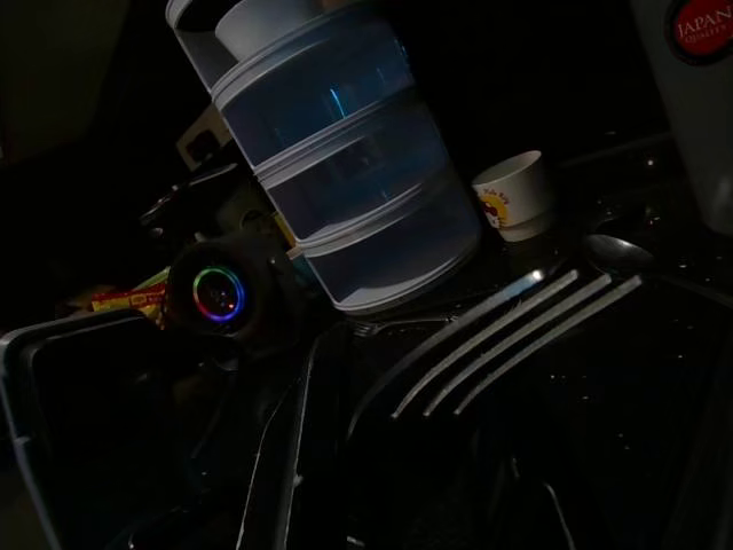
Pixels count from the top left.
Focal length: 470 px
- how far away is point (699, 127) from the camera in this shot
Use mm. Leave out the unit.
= 321
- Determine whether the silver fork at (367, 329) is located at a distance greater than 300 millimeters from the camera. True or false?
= True
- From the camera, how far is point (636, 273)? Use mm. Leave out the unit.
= 357
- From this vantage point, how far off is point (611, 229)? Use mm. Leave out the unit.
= 432
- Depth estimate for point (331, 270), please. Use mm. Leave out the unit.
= 586
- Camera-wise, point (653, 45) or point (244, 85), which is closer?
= point (653, 45)
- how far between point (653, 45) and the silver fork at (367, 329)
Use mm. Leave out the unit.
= 369
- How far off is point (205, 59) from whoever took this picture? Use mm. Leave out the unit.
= 519
